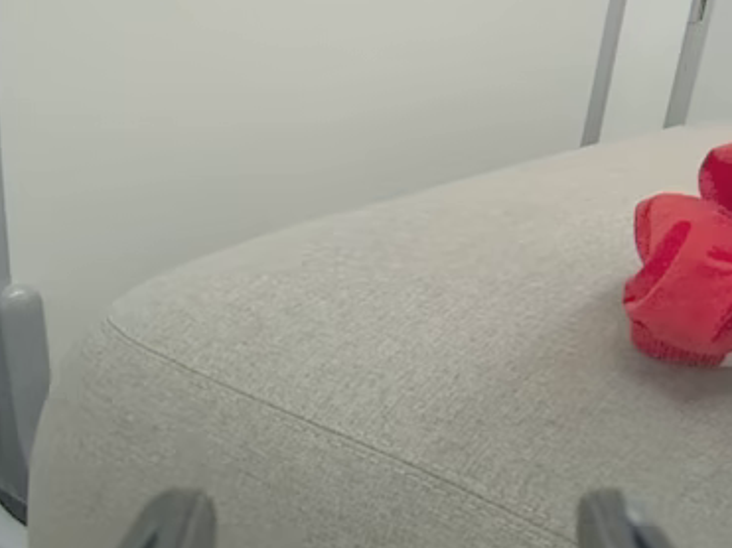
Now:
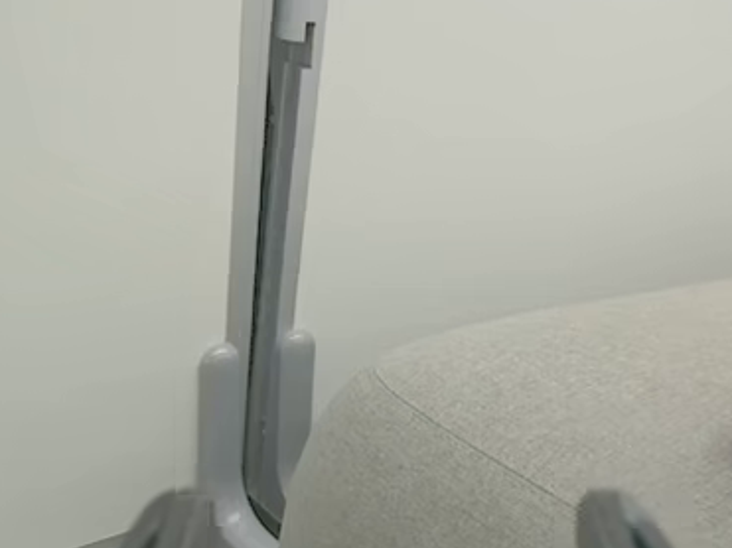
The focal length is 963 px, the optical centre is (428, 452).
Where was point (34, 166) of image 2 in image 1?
out of view
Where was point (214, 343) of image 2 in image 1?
out of view
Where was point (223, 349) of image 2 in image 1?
out of view
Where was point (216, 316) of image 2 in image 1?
out of view
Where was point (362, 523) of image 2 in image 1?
[118, 503]
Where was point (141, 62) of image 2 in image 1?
out of view
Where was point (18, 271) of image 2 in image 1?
out of view
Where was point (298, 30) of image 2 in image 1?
out of view
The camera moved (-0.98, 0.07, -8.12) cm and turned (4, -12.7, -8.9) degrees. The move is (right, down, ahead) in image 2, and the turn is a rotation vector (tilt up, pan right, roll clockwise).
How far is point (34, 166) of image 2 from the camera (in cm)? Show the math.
In image 1: out of view, so can't triangulate
Depth ≈ 64.9 cm
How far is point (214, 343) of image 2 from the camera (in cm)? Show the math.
In image 1: out of view, so can't triangulate
Depth ≈ 82.0 cm
